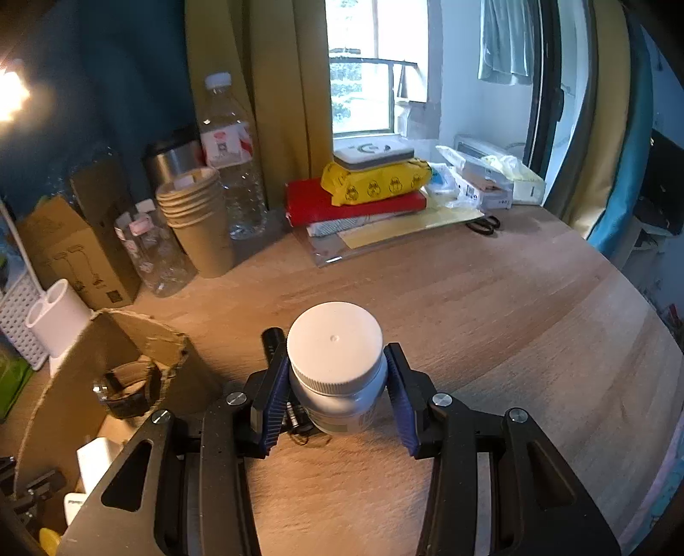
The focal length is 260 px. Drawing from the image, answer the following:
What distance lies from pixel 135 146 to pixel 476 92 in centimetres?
244.4

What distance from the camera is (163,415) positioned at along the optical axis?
6.4cm

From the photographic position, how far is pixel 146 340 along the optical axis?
176 mm

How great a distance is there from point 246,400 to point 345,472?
109 mm

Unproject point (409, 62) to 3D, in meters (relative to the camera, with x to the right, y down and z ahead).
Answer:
(0.573, -1.730, 1.518)

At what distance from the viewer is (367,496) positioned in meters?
0.124

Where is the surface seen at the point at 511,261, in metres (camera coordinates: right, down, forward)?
(0.212, -0.023, 0.272)

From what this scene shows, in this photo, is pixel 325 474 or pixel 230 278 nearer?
pixel 325 474

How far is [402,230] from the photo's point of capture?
31.8 centimetres

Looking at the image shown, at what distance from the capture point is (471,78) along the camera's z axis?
59.58 inches

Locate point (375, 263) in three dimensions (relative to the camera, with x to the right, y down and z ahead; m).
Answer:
(0.041, -0.018, 0.288)

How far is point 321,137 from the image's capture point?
346mm

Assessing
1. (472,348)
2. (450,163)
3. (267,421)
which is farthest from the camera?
(450,163)

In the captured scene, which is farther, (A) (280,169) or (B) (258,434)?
(A) (280,169)

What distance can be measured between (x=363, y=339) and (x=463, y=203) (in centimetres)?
34.1

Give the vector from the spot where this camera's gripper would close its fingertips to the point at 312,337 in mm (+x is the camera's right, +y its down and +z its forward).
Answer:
(-10, -16, -38)

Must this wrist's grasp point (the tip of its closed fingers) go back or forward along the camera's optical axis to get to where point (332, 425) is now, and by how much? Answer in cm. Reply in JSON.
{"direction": "back", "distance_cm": 2.4}

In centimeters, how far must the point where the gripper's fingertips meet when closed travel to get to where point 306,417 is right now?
6.2

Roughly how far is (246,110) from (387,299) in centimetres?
27.9

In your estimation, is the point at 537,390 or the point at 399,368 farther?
the point at 537,390

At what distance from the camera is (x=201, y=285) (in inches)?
11.18

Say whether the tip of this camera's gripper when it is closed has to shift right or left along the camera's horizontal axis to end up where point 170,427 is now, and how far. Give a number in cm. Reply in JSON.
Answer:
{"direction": "left", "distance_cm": 5.2}

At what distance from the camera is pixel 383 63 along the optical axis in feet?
4.987

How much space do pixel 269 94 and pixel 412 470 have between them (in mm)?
418

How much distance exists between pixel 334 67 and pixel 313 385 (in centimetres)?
219.3

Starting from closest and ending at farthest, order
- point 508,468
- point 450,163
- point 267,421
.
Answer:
point 508,468, point 267,421, point 450,163

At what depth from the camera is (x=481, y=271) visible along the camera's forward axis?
0.264m
